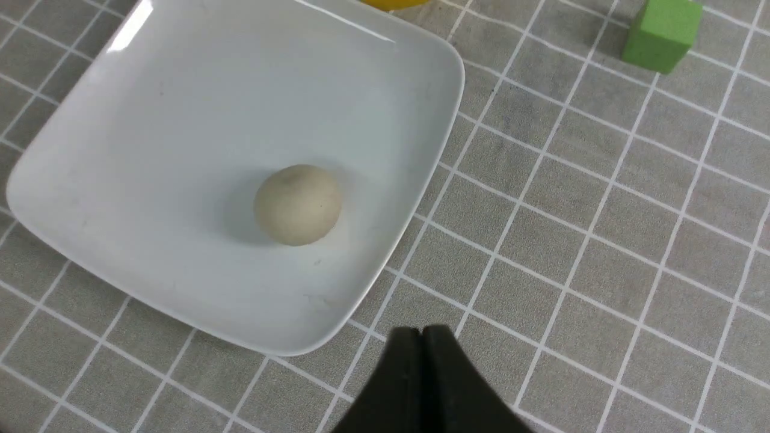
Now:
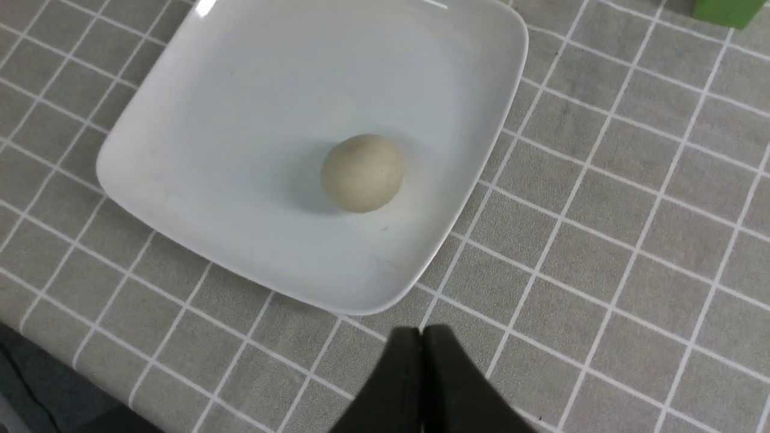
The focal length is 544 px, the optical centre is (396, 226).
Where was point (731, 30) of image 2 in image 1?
[657, 75]
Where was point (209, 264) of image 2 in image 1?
[127, 298]
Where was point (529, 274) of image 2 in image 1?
[462, 311]
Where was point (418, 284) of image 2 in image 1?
[351, 320]
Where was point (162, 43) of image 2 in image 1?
[88, 58]
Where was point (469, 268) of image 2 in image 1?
[403, 304]
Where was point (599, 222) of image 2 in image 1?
[531, 260]
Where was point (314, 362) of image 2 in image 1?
[238, 404]
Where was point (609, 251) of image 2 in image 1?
[539, 289]
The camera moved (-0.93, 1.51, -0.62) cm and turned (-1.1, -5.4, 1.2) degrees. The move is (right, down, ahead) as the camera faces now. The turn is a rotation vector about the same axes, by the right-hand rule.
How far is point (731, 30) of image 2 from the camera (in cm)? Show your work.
In image 1: (657, 75)
Lens distortion: small
Without the rotation = (657, 75) rotated by (1.1, 5.4, -1.2) degrees = (721, 49)
Shift in y = 49 - 30 = 19 px
Pixels from centre = 49 - 226 = -177 px
Depth = (focal length · move down - pixels from centre · move ahead) / shift = (544 · 1.51 - (-177) · (-0.62)) / 19 = (821.44 - 109.74) / 19 = 711.7 / 19 = 37.5 cm
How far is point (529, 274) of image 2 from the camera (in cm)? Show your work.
In image 1: (462, 311)
Lens distortion: small
Without the rotation = (462, 311) rotated by (1.1, 5.4, -1.2) degrees = (516, 300)
Shift in y = 300 - 274 = 26 px
Pixels from centre = 300 - 226 = 74 px
Depth = (focal length · move down - pixels from centre · move ahead) / shift = (544 · 1.51 - 74 · (-0.62)) / 26 = (821.44 - (-45.88)) / 26 = 867.32 / 26 = 33.4 cm
